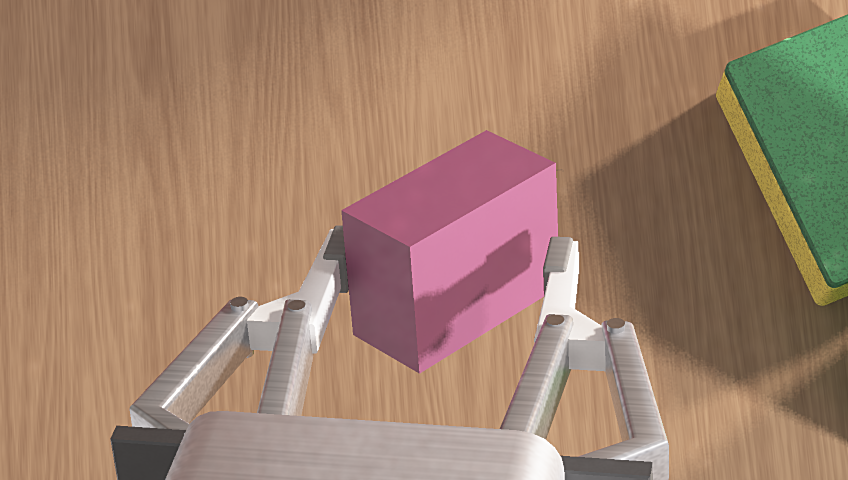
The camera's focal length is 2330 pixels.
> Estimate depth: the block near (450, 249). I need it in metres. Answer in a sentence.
The camera is separated from the block near (450, 249) by 0.597 meters.
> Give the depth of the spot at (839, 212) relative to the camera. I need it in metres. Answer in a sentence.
In camera coordinates, the spot at (839, 212) has a depth of 0.927 meters.
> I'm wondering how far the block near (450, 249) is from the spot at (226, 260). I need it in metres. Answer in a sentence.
The block near (450, 249) lies at a distance from the spot at (226, 260) of about 0.371 meters.
